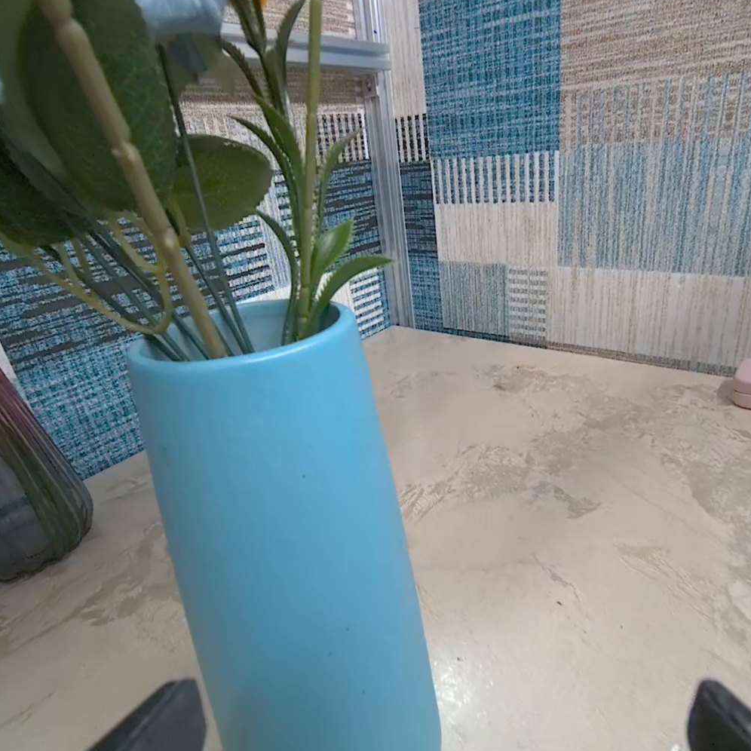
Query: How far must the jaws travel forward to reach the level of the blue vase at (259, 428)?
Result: That'd be 7 cm.
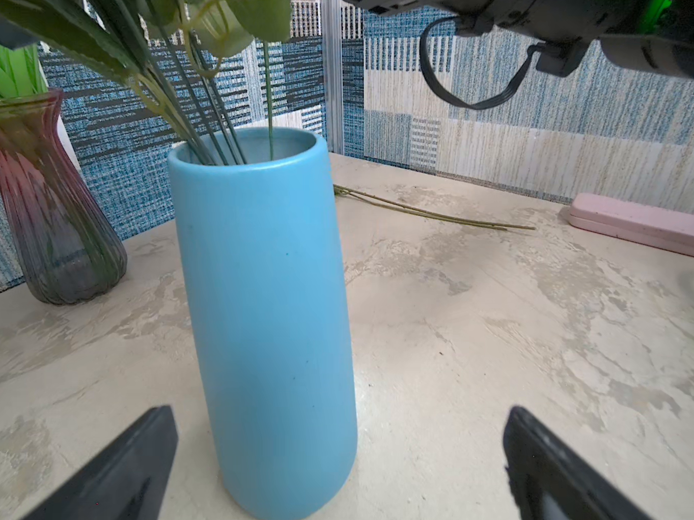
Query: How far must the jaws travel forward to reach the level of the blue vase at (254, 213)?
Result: That'd be 6 cm.
